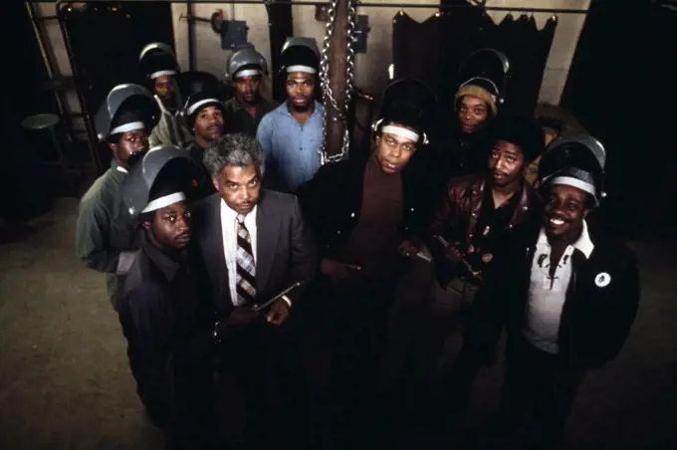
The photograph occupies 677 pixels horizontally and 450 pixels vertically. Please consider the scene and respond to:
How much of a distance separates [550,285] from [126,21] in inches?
276

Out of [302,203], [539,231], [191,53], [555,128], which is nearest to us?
[539,231]

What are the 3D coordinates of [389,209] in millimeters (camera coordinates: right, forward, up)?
(420, 3689, 126)

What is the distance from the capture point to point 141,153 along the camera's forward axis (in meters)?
3.55

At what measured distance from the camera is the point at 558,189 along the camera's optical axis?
290 cm

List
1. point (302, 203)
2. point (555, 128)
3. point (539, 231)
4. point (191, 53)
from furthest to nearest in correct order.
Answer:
1. point (191, 53)
2. point (555, 128)
3. point (302, 203)
4. point (539, 231)

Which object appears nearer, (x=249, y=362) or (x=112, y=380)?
(x=249, y=362)

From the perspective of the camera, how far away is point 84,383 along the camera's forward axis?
170 inches

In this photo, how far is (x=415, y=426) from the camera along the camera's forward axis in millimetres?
3979

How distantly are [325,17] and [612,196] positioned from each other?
17.7 feet

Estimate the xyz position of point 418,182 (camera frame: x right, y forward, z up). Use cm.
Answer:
(67, 378, 36)

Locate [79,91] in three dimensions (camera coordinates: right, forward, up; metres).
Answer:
(-3.43, 5.95, 1.77)

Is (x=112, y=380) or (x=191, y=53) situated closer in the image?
(x=112, y=380)

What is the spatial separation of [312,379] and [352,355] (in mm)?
461

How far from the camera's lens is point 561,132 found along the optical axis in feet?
21.5

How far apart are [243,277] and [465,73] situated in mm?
3519

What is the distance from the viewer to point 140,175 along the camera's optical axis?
2.92 m

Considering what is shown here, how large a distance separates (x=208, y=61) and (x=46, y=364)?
18.5ft

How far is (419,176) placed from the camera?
378 centimetres

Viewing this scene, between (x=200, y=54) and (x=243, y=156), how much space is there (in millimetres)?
5950

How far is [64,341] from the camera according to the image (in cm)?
475

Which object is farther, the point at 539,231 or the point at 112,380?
the point at 112,380

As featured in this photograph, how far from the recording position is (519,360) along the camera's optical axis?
137 inches
